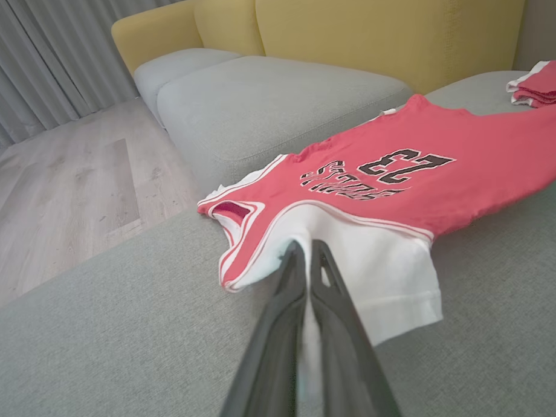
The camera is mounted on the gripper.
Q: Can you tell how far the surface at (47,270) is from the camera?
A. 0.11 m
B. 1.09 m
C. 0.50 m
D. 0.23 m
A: B.
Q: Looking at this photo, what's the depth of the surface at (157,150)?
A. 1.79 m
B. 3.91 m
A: A.
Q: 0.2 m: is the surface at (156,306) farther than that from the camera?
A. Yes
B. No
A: A.
